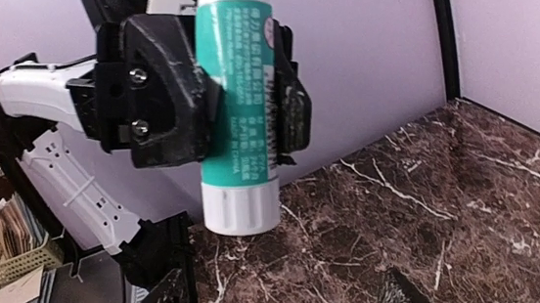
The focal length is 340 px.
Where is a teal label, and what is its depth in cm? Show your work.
Location: (234, 27)
Endpoints: (234, 0), (237, 186)
Span in pixels = √((237 - 234)² + (186 - 0)²) = 186 px
Real span ≈ 5.1 cm
Distance = focal length · real span / span in pixels = 340 · 5.1 / 186 = 9.3 cm
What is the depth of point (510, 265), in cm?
35.4
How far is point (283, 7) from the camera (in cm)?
60.8
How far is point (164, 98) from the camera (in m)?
0.129
